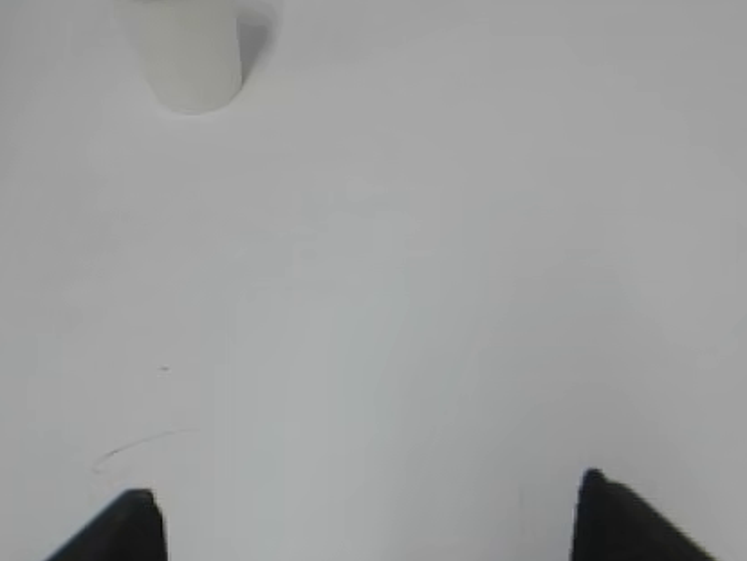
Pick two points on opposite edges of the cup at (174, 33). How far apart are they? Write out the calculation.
True size ≈ 5.8 cm
Edges: (129, 39), (236, 25)
Apparent size = √((236 − 129)² + (39 − 25)²) = 108 px
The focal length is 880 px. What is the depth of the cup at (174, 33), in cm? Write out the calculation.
Distance from the camera = focal length × true size / apparent size = 880 × 5.8 / 108 = 47.3 cm
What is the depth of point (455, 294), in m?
0.438
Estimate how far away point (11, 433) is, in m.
0.410
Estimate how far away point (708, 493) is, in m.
0.372
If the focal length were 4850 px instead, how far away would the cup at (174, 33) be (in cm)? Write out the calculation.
Distance from the camera = focal length × true size / apparent size = 4850 × 5.8 / 108 = 260.5 cm
